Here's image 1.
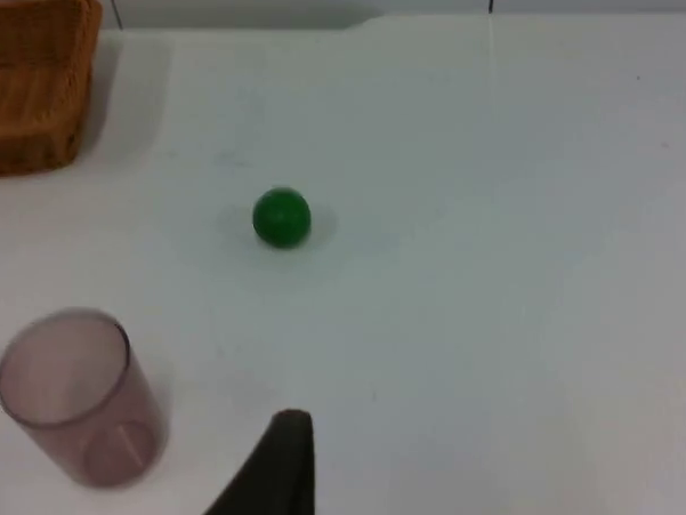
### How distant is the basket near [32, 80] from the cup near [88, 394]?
About 40.0 cm.

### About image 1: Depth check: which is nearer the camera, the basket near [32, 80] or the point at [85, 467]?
The point at [85, 467].

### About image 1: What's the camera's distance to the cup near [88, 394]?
About 42.1 cm.

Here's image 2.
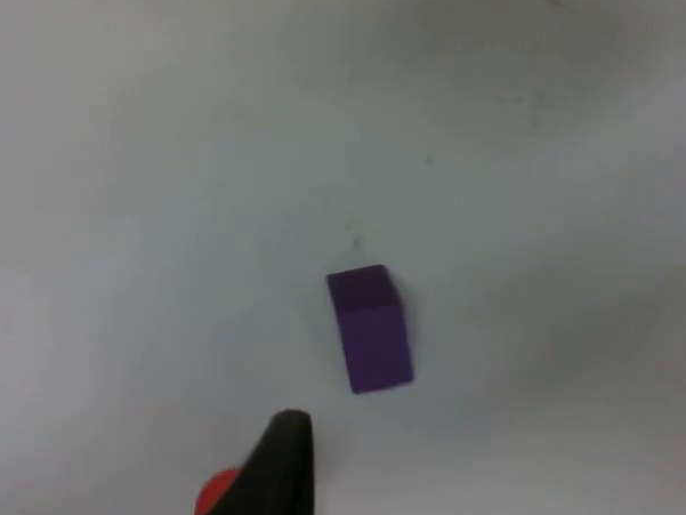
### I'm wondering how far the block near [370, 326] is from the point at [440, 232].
About 6.6 cm.

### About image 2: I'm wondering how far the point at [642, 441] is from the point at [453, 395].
About 8.4 cm.

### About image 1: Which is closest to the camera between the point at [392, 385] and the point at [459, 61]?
The point at [392, 385].

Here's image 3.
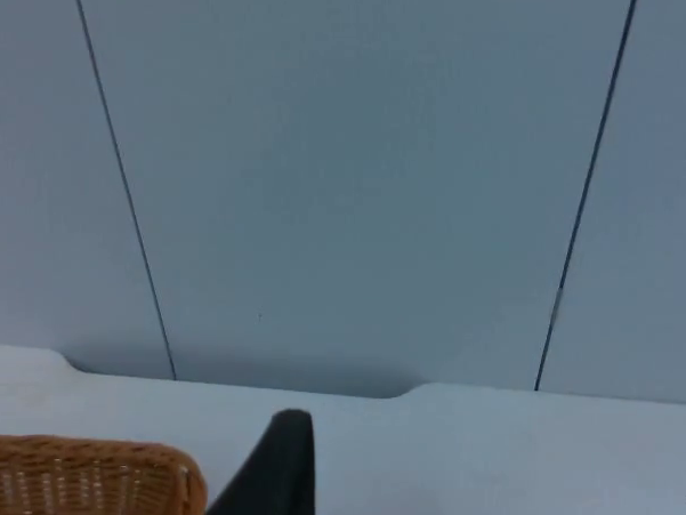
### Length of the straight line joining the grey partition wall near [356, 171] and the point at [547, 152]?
About 15.5 cm.

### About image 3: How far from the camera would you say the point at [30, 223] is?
About 67.8 cm.

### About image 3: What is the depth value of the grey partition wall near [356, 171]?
About 59.2 cm.

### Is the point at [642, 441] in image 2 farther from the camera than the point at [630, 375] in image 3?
No.

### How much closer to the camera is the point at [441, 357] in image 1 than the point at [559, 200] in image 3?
11.7 cm.

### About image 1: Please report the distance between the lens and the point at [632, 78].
About 66.4 cm.

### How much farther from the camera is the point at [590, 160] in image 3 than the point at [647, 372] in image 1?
10.3 cm.

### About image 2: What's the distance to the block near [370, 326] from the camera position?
About 31.6 cm.

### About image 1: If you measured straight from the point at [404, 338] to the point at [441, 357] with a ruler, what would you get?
About 2.9 cm.

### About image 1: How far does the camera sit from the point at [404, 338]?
About 47.9 cm.

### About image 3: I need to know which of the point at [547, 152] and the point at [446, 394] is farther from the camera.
The point at [446, 394].

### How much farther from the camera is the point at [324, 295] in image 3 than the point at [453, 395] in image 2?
37.6 cm.

